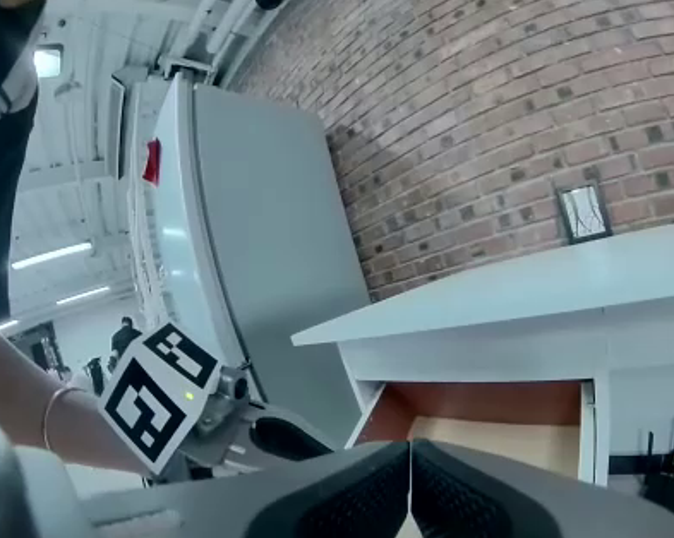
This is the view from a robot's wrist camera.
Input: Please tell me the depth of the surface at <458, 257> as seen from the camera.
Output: 75.4 centimetres.
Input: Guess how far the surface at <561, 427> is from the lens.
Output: 20.3 centimetres.
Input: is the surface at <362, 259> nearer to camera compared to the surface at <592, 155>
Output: No.
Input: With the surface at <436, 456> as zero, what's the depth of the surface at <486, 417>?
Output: 21.5 centimetres.
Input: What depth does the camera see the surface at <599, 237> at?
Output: 42.6 centimetres.
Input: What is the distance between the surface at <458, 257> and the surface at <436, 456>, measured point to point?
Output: 77.3 centimetres.
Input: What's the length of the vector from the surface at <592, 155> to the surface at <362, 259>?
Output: 85.1 centimetres.
